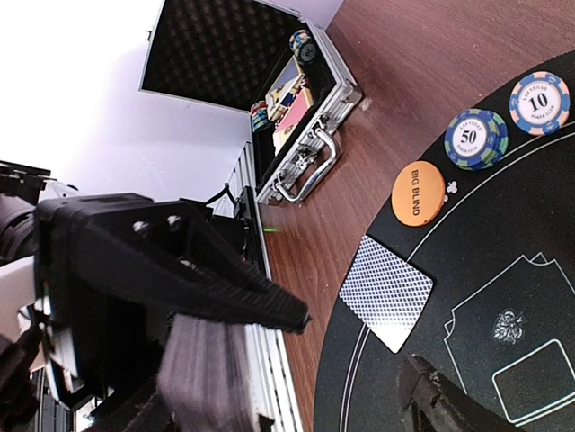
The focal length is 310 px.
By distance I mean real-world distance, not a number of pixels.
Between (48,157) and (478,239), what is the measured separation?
2.443ft

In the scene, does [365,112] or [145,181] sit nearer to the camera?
[365,112]

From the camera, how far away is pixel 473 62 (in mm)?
180

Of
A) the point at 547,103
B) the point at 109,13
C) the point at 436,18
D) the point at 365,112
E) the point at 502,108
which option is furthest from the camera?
the point at 109,13

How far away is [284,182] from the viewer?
0.377 meters

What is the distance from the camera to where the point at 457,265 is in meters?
0.174

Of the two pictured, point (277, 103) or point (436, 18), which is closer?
point (436, 18)

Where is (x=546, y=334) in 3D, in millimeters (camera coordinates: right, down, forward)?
(133, 63, 112)

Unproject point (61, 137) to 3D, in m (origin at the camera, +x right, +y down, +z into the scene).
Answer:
(-0.472, -0.156, 0.488)

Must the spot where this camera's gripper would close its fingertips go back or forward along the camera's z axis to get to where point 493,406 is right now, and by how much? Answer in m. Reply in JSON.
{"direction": "forward", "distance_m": 0.032}

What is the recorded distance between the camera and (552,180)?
0.406 ft

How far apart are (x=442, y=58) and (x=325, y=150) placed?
165 mm

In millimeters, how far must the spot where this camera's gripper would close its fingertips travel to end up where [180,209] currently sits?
81

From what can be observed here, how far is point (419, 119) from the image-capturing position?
0.226 metres

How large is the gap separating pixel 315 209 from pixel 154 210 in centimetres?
24.7

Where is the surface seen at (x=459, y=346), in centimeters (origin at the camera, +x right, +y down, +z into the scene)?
(10.4, 8.3, 15.8)

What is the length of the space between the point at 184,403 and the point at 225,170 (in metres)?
0.620

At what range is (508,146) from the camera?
5.96 inches

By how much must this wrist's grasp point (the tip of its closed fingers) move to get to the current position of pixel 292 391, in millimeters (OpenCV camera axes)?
(-1, 149, 217)

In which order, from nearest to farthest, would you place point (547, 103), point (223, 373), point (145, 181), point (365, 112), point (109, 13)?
point (223, 373)
point (547, 103)
point (365, 112)
point (109, 13)
point (145, 181)

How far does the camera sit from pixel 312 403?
10.78 inches

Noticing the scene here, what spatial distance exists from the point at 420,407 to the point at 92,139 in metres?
0.662

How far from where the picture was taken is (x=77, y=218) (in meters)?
0.080

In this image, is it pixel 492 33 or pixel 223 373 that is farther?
pixel 492 33

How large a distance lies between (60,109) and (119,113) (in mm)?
126

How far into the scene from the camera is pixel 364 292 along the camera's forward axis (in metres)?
0.243

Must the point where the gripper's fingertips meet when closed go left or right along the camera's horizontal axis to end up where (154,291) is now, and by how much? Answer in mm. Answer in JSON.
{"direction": "left", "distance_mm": 43}
